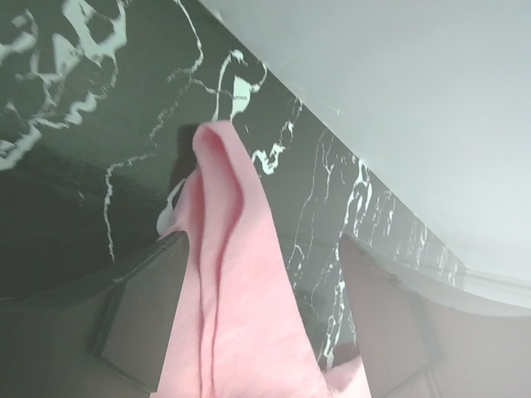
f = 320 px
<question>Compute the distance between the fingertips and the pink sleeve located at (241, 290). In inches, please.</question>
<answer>1.5 inches</answer>
